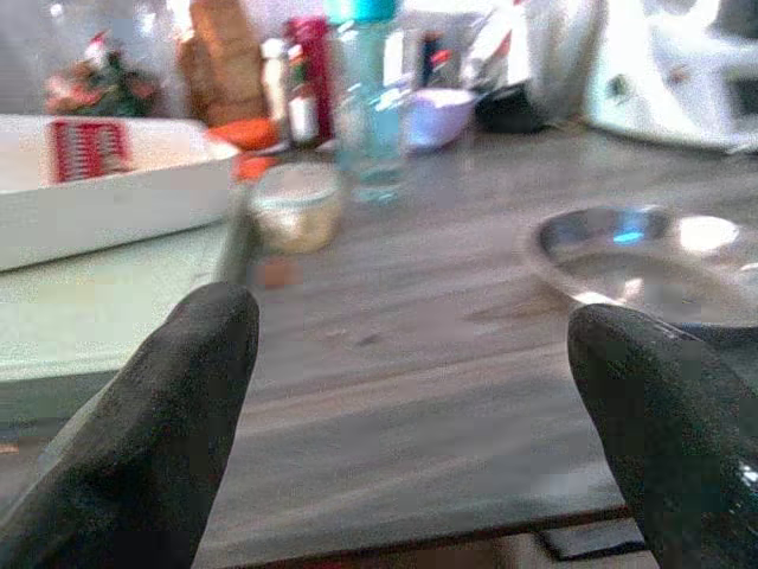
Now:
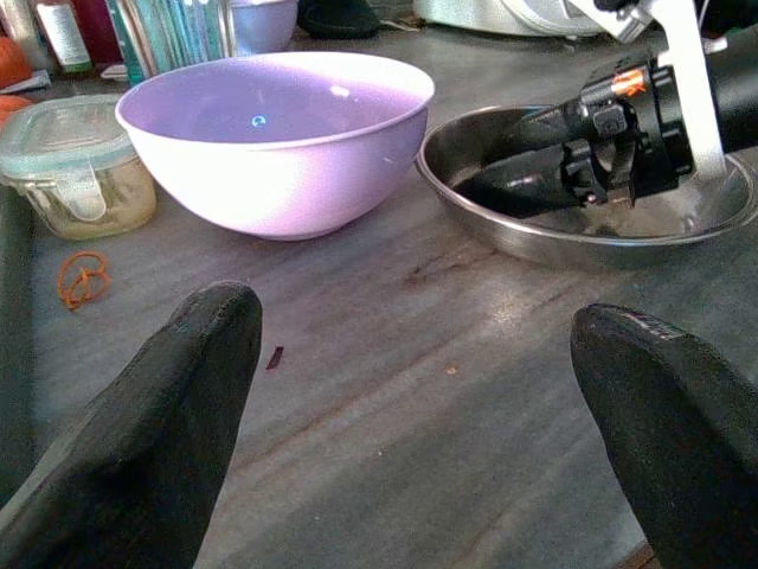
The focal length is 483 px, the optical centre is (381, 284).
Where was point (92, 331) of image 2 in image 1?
[273, 303]
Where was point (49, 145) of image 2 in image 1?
[280, 192]
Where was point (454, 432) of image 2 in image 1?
[461, 404]
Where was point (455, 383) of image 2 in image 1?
[476, 380]
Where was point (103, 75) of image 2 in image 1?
[322, 147]
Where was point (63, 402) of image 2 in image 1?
hidden
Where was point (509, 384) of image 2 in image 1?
[514, 390]
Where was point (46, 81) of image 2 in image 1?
[286, 147]
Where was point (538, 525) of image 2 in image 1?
[489, 463]
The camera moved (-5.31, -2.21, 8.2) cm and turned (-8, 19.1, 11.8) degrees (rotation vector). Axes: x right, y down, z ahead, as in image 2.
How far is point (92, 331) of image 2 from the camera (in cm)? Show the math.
Match in image 1: (273, 303)
Lens distortion: small
With the camera's turn undone = (273, 303) rotated by (8, -19.1, -11.8) degrees = (84, 276)
Shift in y = 276 - 331 = -55 px
Pixels from centre = 276 - 284 = -8 px
Depth = (focal length * move down - pixels from centre * move ahead) / shift = (483 * (-2.21) - (-8) * 8.2) / (-55) = (-1067.43 - (-65.6)) / (-55) = -1001.83 / (-55) = 18.2 cm
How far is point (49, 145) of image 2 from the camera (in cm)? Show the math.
Match in image 1: (280, 192)
Lens distortion: small
With the camera's turn undone = (280, 192) rotated by (8, -19.1, -11.8) degrees = (56, 146)
Shift in x = 56 - 49 = 7 px, too small to triangulate
Estimated depth ≈ 21.8 cm
